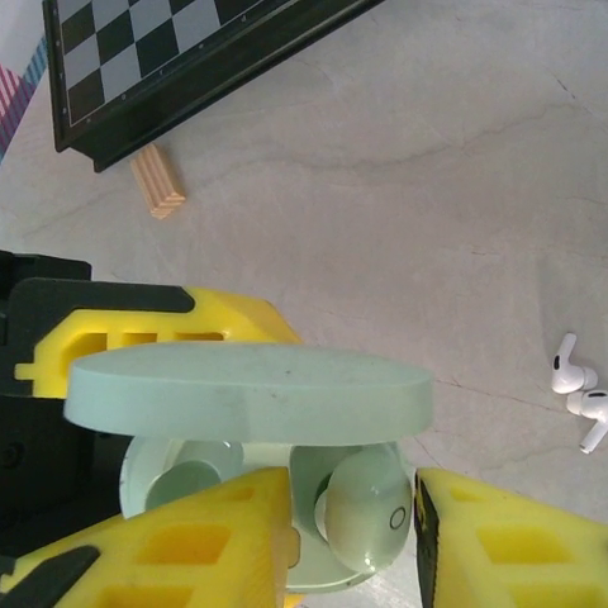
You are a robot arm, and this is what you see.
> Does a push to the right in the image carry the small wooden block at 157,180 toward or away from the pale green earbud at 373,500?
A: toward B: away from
A
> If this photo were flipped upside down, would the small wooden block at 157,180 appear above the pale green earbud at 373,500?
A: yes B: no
B
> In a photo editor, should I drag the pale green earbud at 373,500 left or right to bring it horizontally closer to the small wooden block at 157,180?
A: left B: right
A
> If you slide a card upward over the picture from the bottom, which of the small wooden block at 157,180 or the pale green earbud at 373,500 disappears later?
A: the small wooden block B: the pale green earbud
A
